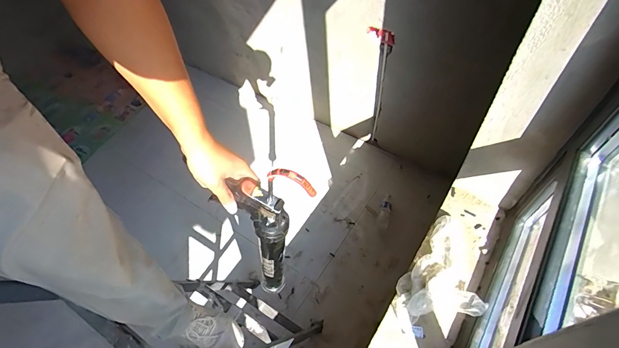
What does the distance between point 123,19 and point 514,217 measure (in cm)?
120.5

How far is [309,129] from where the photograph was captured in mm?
2459

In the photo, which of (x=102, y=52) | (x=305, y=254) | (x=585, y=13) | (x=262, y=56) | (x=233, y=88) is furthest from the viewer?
(x=233, y=88)

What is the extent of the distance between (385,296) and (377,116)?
1.052 m

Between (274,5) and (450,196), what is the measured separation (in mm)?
1528

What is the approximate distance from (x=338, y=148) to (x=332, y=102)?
1.065 ft

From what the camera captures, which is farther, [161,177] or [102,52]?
[161,177]

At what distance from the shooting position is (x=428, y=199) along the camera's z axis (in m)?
2.061

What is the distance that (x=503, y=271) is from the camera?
3.388 ft

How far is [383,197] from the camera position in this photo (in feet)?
6.693

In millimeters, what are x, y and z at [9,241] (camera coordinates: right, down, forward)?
(-383, 86, 435)

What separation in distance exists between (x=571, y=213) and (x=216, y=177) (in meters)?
0.699

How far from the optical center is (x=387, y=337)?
3.277 feet

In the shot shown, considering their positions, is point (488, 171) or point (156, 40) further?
point (488, 171)

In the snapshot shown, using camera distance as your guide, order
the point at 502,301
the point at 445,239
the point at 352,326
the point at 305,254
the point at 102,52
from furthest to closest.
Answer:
the point at 305,254, the point at 352,326, the point at 445,239, the point at 502,301, the point at 102,52

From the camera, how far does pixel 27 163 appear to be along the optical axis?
396mm

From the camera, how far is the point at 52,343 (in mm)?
1741

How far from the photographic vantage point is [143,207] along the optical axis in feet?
7.304

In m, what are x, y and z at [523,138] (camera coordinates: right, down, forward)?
(0.605, -0.101, 0.962)

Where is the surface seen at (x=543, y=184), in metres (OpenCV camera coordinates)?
(0.692, 0.031, 1.007)

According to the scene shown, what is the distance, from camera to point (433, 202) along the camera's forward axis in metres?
2.047

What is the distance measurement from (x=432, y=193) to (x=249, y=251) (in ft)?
3.784
